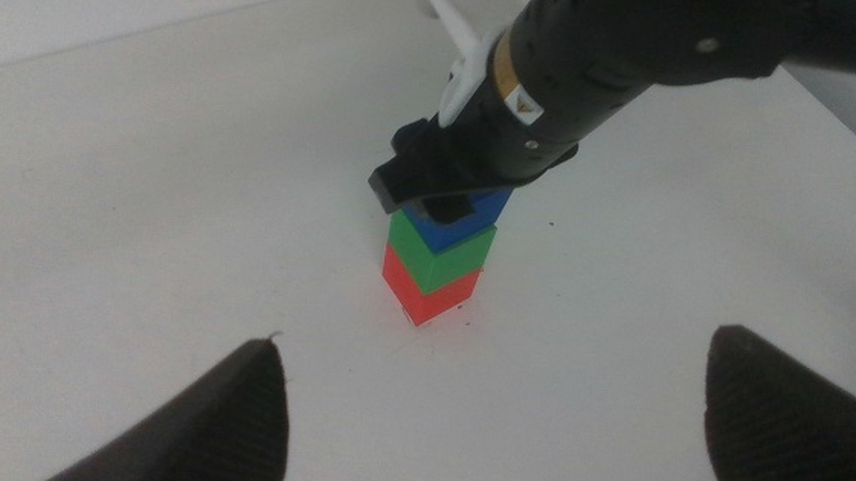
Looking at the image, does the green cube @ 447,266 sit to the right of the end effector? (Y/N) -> N
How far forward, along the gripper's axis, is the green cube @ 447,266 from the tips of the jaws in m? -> 0.312 meters
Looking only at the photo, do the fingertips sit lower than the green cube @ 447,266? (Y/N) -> Y
